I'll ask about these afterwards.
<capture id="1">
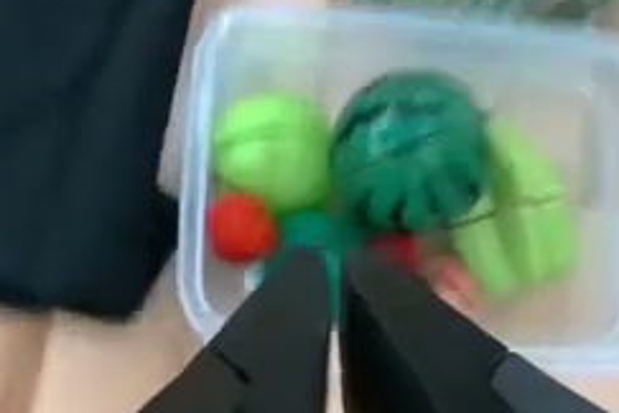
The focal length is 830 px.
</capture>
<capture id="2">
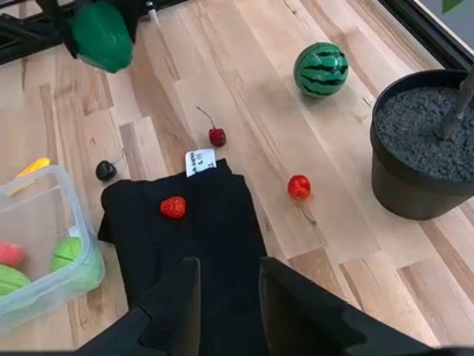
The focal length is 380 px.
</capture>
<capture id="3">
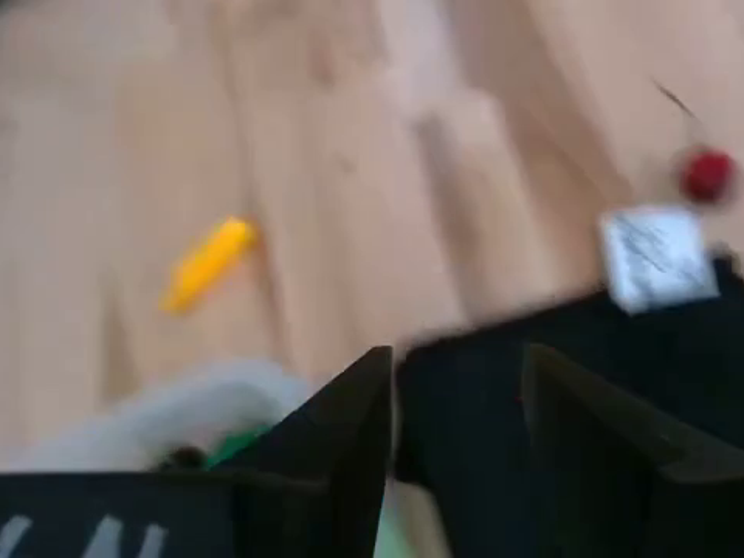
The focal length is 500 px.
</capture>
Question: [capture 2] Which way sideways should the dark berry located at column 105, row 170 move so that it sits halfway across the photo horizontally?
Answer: right

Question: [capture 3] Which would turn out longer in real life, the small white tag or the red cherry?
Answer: small white tag

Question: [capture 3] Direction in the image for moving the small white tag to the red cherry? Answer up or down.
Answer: up

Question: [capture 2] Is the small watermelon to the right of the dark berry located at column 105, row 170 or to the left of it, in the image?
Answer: right

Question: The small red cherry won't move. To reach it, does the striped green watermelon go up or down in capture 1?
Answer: down

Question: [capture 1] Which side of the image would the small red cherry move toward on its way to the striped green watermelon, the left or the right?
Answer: right

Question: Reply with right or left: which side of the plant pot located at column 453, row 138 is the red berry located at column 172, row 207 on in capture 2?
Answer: left

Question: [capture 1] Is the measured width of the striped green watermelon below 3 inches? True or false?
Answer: true

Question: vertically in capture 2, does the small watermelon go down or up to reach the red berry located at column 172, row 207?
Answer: down

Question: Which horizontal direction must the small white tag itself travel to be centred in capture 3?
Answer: left

